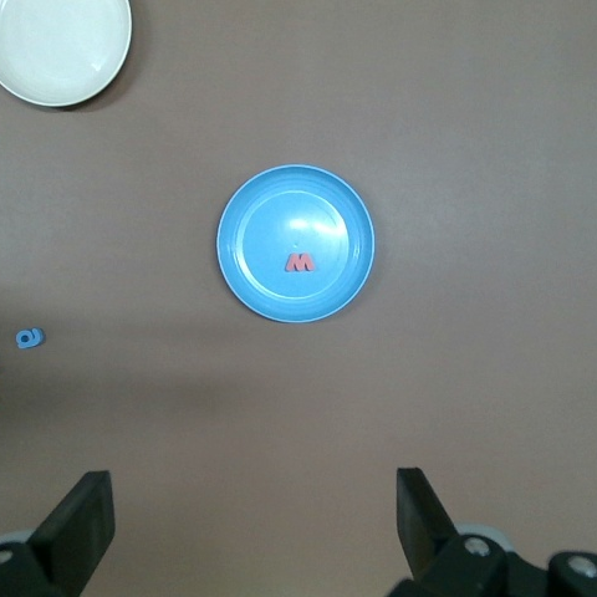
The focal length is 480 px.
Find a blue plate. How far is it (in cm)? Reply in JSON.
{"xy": [294, 243], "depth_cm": 62.5}
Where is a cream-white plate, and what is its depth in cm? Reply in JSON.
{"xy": [54, 52], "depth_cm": 61.3}
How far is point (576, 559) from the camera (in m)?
0.098
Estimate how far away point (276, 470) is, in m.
0.659
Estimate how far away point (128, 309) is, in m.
0.644
